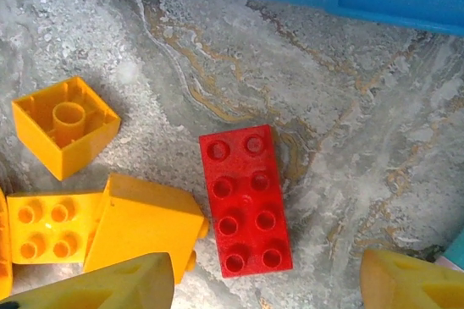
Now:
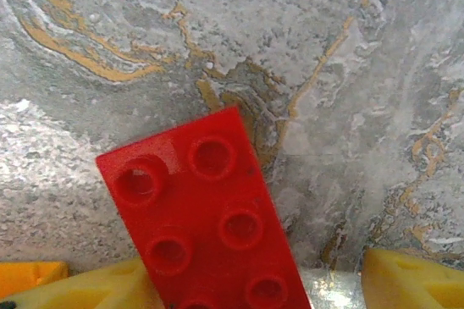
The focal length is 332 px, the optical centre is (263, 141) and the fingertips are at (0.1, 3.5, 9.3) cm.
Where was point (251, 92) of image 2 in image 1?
[297, 135]
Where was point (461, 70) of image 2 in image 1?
[419, 135]
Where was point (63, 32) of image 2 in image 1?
[207, 94]
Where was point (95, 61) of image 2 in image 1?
[219, 110]
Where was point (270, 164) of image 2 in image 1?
[303, 176]
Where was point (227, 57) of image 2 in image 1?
[286, 115]
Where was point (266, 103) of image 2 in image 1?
[304, 141]
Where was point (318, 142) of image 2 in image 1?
[332, 166]
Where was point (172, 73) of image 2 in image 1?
[257, 120]
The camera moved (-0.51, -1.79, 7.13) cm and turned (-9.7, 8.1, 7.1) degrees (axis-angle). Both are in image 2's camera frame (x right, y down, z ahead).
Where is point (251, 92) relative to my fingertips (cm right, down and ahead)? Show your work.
Same point in image 1: (297, 135)
Lens distortion: small
With the camera's turn undone = (297, 135) rotated by (9.7, -8.1, -7.1) degrees = (246, 77)
Disparity in y = 77 - 92 = -15 px
Pixels from centre = 77 - 141 = -64 px
Depth = (focal length × move down - pixels from centre × move ahead) / disparity = (332 × (-1.79) - (-64) × 7.13) / (-15) = (-594.28 - (-456.32)) / (-15) = -137.96 / (-15) = 9.2 cm
Right of the camera = (x - centre x) × depth / focal length = (251 - 263) × 9.2 / 332 = -0.3 cm
Down from the camera = (y - centre y) × depth / focal length = (92 - 141) × 9.2 / 332 = -1.4 cm
From the fingertips = (right, down, depth) - fingertips = (-0.3, -1.4, 9.2) - (0.1, 3.5, 9.3) = (-0.4, -4.9, -0.1) cm
If I closed now, would that point be between the fingertips? no
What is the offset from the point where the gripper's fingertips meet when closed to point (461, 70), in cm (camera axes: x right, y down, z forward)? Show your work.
Same point in image 1: (419, 135)
Lens distortion: small
With the camera's turn undone = (419, 135) rotated by (9.7, -8.1, -7.1) degrees = (362, 64)
Disparity in x = 362 - 461 = -99 px
Pixels from centre = 362 - 263 = 99 px
Depth = (focal length × move right - pixels from centre × move ahead) / disparity = (332 × (-0.51) - 99 × 7.13) / (-99) = (-169.32 - 705.87) / (-99) = -875.19 / (-99) = 8.8 cm
Right of the camera = (x - centre x) × depth / focal length = (461 - 263) × 8.8 / 332 = 5.2 cm
Down from the camera = (y - centre y) × depth / focal length = (70 - 141) × 8.8 / 332 = -1.9 cm
From the fingertips = (right, down, depth) - fingertips = (5.2, -1.9, 8.8) - (0.1, 3.5, 9.3) = (5.1, -5.4, -0.5) cm
If I closed now, would that point be between the fingertips? no
